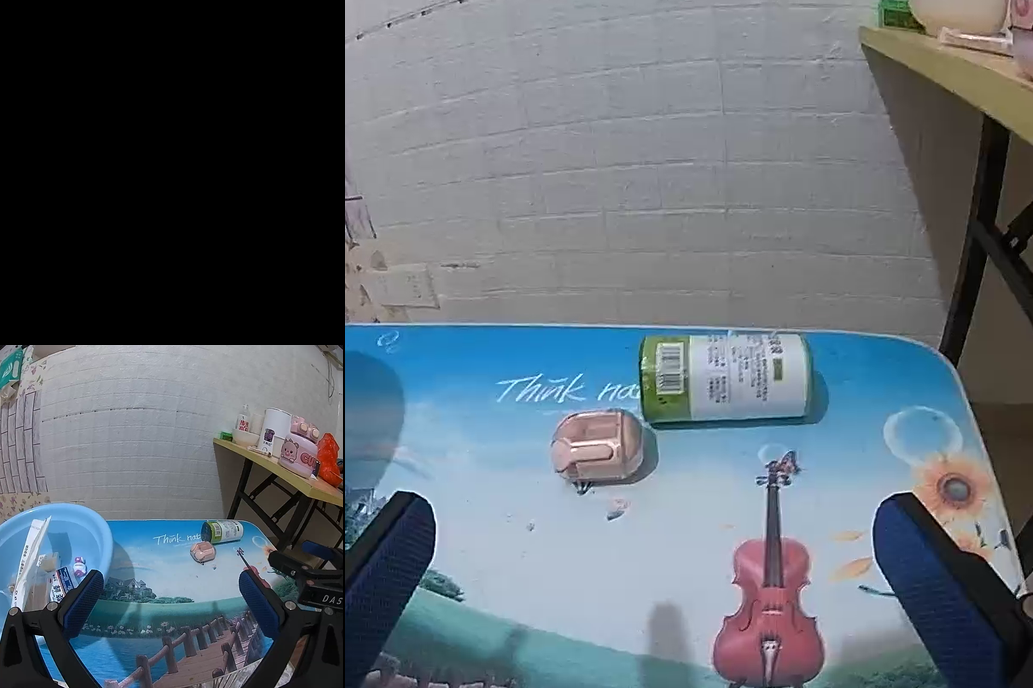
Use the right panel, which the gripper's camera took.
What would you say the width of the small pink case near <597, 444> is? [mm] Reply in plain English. For the small pink case near <597, 444>, the width is 47 millimeters.
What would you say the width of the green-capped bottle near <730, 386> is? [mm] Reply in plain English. For the green-capped bottle near <730, 386>, the width is 50 millimeters.
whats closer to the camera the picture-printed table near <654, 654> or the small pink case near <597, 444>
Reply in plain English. Between the small pink case near <597, 444> and the picture-printed table near <654, 654>, the nearer to the camera turns out to be the picture-printed table.
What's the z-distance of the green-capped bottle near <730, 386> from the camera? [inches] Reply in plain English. The camera sees the green-capped bottle near <730, 386> at a depth of 10.7 inches.
